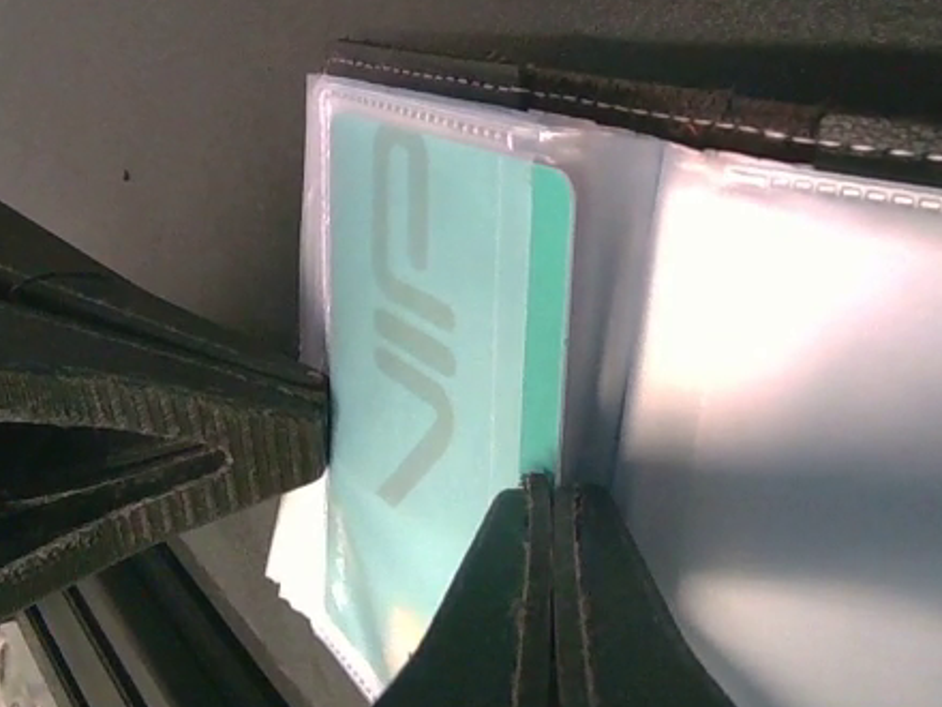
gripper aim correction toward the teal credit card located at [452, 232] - left: 1.3 centimeters, up: 2.5 centimeters
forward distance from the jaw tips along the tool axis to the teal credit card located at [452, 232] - 2.7 centimeters
